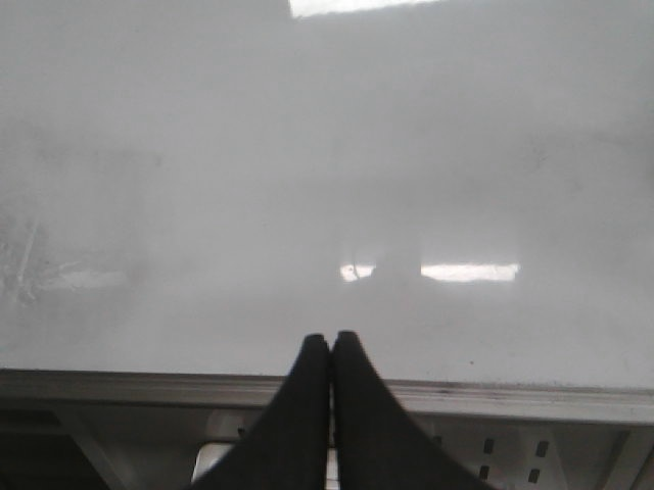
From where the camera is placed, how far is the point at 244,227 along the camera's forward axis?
308mm

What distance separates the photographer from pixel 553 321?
28.2 cm

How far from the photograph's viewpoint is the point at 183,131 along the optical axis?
12.34 inches

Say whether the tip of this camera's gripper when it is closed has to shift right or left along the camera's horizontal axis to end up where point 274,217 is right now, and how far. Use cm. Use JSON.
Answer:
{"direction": "left", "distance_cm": 3.5}

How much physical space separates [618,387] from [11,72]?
417 mm

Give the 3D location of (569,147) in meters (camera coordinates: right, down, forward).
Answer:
(0.133, -0.048, 0.280)

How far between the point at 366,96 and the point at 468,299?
13.3cm

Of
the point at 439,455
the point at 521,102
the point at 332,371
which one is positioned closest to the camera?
the point at 439,455

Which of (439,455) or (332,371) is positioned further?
(332,371)

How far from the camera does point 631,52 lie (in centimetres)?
27.5

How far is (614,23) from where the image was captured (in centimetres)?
27.6

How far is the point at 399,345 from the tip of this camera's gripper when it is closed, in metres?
0.18

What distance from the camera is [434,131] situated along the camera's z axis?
0.29 meters

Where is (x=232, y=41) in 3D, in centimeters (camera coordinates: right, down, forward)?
(-6.0, -11.8, 30.8)

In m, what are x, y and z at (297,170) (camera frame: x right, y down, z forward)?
(-0.020, -0.038, 0.303)

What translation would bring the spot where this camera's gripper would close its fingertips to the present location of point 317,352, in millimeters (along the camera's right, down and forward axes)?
(-3, -8, -17)

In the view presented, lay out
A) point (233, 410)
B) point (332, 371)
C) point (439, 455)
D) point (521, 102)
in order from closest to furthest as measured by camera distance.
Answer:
point (439, 455) < point (332, 371) < point (521, 102) < point (233, 410)

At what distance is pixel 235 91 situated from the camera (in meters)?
0.31

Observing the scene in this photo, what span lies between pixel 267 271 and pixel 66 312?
0.449ft

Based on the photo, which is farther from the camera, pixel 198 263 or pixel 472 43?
pixel 198 263

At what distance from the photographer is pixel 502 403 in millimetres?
283

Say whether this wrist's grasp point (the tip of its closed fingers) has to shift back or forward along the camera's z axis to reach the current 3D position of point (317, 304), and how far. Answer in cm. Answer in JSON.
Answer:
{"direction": "forward", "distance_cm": 18.4}

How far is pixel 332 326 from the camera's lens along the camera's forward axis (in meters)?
0.30

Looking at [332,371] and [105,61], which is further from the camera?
[105,61]

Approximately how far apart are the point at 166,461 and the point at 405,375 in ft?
0.95

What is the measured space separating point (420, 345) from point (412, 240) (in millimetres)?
61

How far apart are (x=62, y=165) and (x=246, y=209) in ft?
0.41
